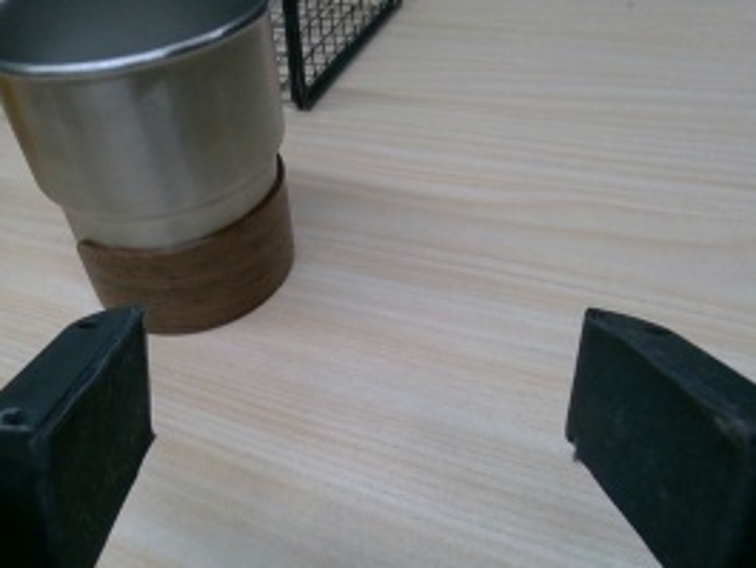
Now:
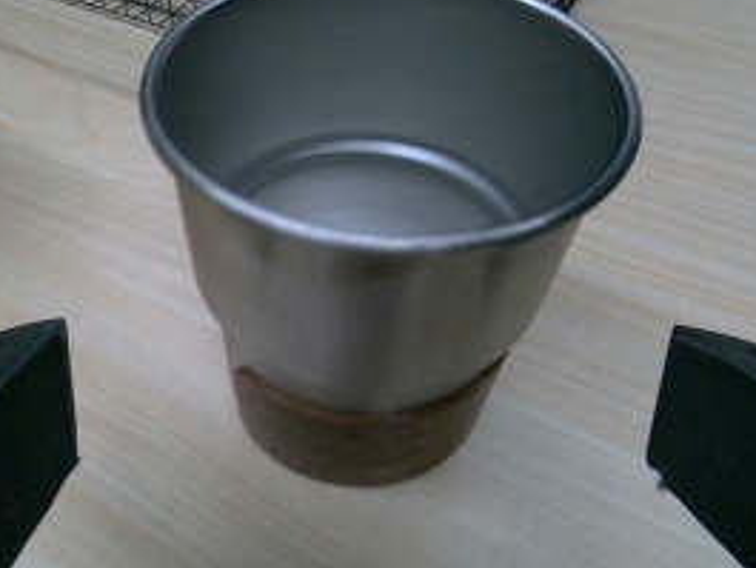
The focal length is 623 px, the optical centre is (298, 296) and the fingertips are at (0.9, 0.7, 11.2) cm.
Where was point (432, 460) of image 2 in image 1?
[247, 297]
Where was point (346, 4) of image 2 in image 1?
out of view
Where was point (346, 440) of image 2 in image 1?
[156, 276]
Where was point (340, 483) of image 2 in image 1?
[176, 332]
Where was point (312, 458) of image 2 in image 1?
[145, 307]
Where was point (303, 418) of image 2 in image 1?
[121, 262]
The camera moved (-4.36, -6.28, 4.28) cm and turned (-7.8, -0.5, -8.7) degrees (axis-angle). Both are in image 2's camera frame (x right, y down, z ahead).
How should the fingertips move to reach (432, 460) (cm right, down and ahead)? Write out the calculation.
In image 1: (247, 297)
Lens distortion: small
Without the rotation = (247, 297) rotated by (7.8, 0.5, 8.7) degrees = (259, 205)
Shift in y = 205 - 460 = -255 px
Pixels from centre = 205 - 296 = -91 px
Depth = (focal length * move down - pixels from centre * move ahead) / shift = (623 * (-6.28) - (-91) * 4.28) / (-255) = (-3912.44 - (-389.48)) / (-255) = -3522.96 / (-255) = 13.8 cm
Right of the camera = (x - centre x) * depth / focal length = (432 - 298) * 13.8 / 623 = 3.0 cm
Down from the camera = (y - centre y) * depth / focal length = (460 - 296) * 13.8 / 623 = 3.6 cm
Offset = (right, down, depth) - fingertips = (3.0, 3.6, 13.8) - (0.9, 0.7, 11.2) = (2.1, 2.9, 2.6) cm
Between the fingers? no
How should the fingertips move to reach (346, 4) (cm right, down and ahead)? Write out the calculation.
In image 1: out of view, so can't triangulate
Estimated depth ≈ 12.6 cm
Right of the camera = (x - centre x) * depth / focal length = (346 - 298) * 12.6 / 623 = 1.0 cm
Down from the camera = (y - centre y) * depth / focal length = (4 - 296) * 12.6 / 623 = -5.9 cm
Offset = (right, down, depth) - fingertips = (1.0, -5.9, 12.6) - (0.9, 0.7, 11.2) = (0.1, -6.6, 1.4) cm
Between the fingers? no
